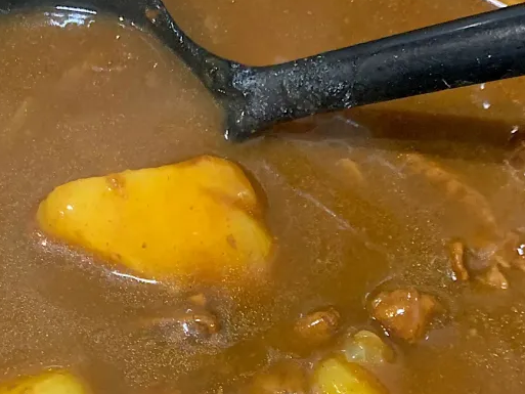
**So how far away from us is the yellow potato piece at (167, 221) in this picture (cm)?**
approximately 29.8 cm

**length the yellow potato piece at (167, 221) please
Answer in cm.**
approximately 4.8 cm

